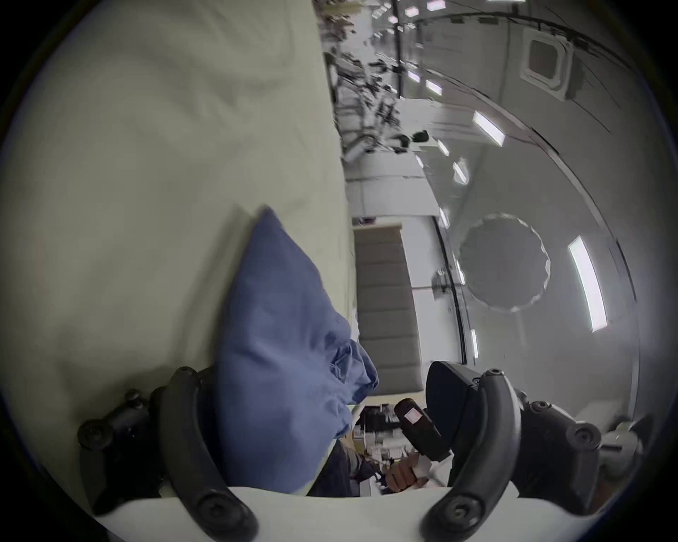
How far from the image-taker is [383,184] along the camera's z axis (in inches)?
129.55

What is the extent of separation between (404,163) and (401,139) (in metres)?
1.687

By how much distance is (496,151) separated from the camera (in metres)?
4.333

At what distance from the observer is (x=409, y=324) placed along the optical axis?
107.3 cm

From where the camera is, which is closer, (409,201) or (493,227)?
(493,227)

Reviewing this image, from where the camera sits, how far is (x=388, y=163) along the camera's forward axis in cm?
358.2

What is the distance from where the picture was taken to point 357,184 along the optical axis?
336.5 centimetres

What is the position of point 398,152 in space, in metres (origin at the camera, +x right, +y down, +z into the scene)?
(0.796, -1.607, 2.316)

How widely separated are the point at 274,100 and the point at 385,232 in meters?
1.306

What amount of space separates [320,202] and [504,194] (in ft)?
22.104

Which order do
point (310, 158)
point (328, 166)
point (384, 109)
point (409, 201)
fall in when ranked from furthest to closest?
point (409, 201), point (384, 109), point (328, 166), point (310, 158)

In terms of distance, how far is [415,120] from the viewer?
453.4 centimetres

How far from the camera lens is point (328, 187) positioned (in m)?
0.561

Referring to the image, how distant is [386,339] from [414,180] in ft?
10.680

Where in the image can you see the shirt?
(279,359)

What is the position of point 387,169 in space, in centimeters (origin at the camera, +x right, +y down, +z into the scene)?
(94.1, -198.5, 348.8)

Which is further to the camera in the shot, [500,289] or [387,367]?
[500,289]

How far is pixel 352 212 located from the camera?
9.886ft
